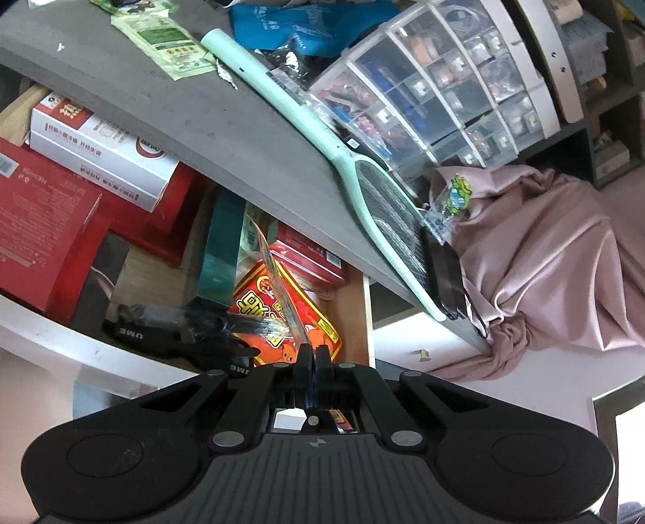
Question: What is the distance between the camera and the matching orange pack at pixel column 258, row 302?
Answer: Around 12.2 inches

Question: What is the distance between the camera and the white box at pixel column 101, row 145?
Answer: Around 7.4 inches

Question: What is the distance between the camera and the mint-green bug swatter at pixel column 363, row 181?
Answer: Around 15.1 inches

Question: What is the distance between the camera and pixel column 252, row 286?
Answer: Around 12.3 inches

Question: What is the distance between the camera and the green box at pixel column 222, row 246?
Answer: Around 11.1 inches

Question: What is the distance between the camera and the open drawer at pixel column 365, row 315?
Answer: Around 14.5 inches

